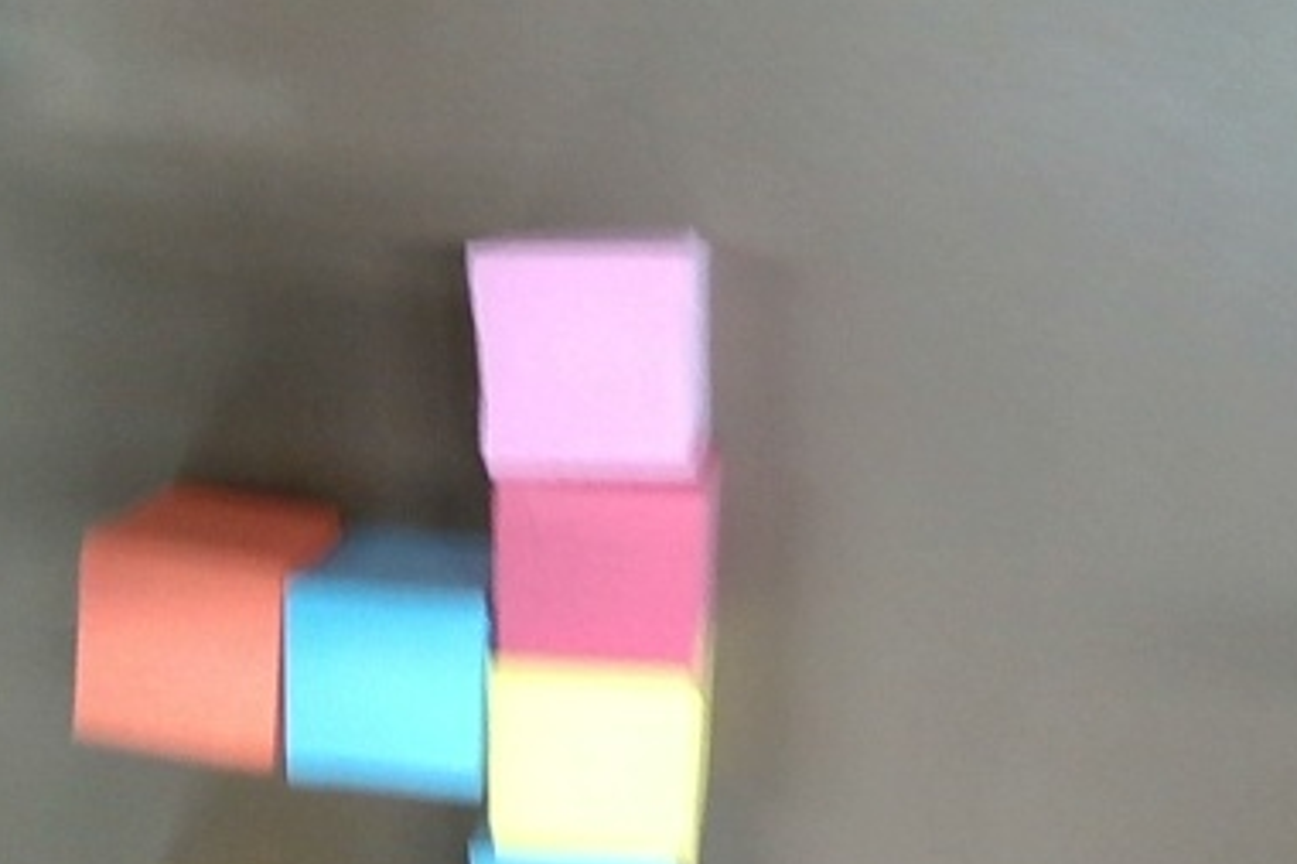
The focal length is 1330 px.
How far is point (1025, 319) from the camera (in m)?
0.424
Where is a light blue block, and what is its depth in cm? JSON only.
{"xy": [383, 626], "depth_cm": 39.2}
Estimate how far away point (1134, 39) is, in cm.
39.9
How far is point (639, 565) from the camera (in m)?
0.382
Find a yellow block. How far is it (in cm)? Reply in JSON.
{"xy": [595, 746], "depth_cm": 39.8}
